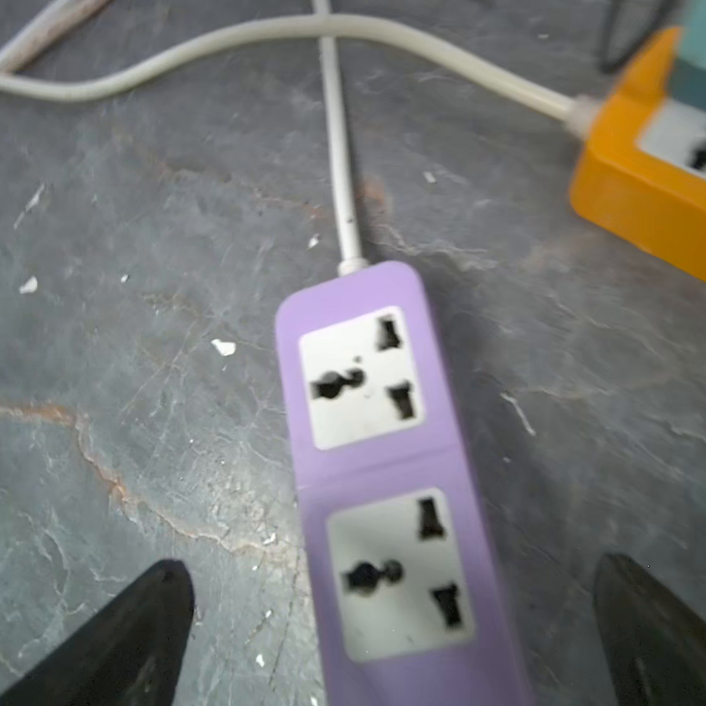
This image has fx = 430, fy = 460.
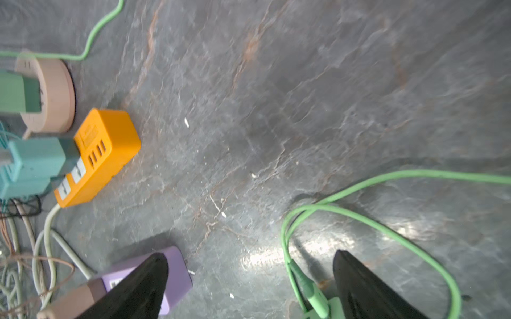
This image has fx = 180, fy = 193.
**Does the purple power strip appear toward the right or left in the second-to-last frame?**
right

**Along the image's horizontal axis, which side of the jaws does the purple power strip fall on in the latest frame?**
left

